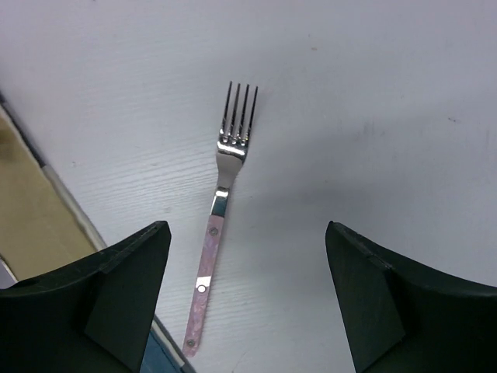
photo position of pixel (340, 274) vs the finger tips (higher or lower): Lower.
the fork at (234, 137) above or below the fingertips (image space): Above.
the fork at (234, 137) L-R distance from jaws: 1 cm left.
